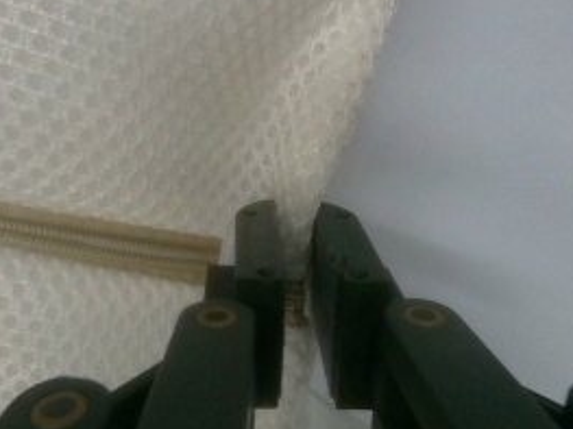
Can you tell me which is farther away, the zipper @ (5, 227) or the spot at pixel (399, 107)?
The spot at pixel (399, 107)

So which is further, the spot at pixel (194, 112) or the spot at pixel (467, 225)?
The spot at pixel (467, 225)

Please tell me the depth of the spot at pixel (253, 364) as seen from the camera.
2.5 inches

what is distance between the spot at pixel (194, 112) and the zipper @ (5, 227)
2.1 inches

Where along the depth axis is the spot at pixel (301, 308), counting from the camera?
4.0 inches

Does the spot at pixel (362, 310) lie beyond 2 inches of the camera? Return a boolean.
True

Please tell me the depth of the spot at pixel (523, 133) as seen from the camera.
5.6 inches

Distance between the spot at pixel (399, 107) and the spot at pixel (362, 310) please
3.4 inches

